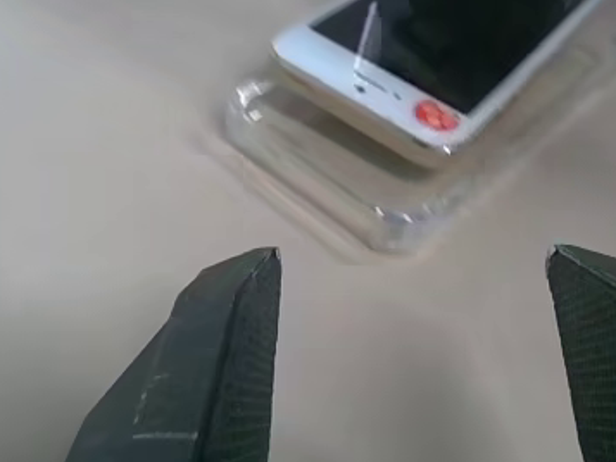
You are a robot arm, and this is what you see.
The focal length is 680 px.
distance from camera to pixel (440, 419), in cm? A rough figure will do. Roughly 12 centimetres
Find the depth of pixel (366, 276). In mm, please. Roughly 150 millimetres
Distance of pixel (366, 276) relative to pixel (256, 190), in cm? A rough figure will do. Roughly 4 centimetres
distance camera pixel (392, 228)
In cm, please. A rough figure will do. Roughly 16 centimetres
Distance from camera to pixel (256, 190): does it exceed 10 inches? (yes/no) No
